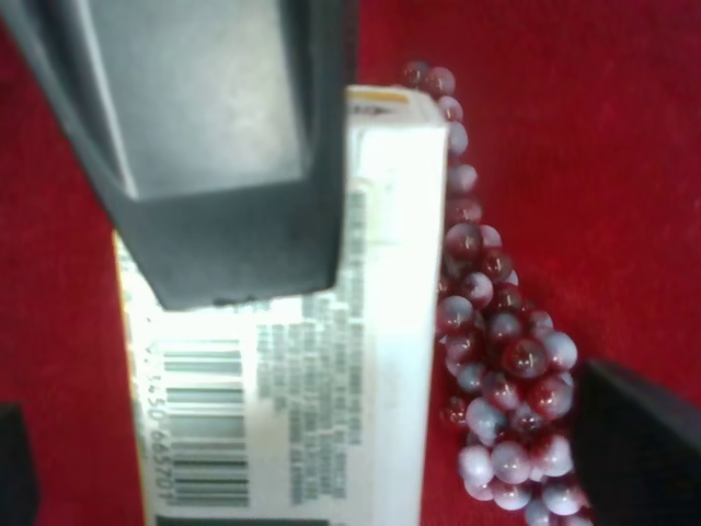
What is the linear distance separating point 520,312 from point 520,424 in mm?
50

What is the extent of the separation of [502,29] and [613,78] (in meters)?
0.07

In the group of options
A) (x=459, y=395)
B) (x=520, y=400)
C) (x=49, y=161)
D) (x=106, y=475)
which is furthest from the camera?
(x=49, y=161)

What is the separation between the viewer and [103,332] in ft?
1.15

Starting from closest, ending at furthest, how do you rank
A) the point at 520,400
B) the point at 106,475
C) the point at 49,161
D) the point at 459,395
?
the point at 520,400
the point at 459,395
the point at 106,475
the point at 49,161

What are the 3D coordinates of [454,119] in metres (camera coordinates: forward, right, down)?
(0.320, 0.046, -0.075)

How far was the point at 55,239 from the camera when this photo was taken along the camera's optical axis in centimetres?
36.2

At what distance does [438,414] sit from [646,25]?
0.24 metres

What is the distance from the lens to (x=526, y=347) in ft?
0.86

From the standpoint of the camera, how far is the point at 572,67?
0.37 m

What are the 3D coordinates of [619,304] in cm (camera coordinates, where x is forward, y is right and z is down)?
(33.9, 13.1, 1.4)

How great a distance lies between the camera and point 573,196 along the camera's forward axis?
0.35 m

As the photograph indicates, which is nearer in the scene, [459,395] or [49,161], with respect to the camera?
[459,395]

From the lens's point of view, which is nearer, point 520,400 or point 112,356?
point 520,400

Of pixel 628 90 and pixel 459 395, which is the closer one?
pixel 459 395

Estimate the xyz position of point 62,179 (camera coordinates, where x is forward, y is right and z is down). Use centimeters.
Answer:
(37.0, -16.0, -5.3)

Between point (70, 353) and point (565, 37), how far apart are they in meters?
0.32

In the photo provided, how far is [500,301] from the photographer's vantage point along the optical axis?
299 millimetres

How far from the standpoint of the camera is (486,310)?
29.9cm

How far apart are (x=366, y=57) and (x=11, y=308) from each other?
0.23 metres

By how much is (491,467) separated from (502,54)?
22.3 centimetres

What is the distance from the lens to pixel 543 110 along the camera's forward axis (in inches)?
14.31

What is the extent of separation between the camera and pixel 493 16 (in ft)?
1.25
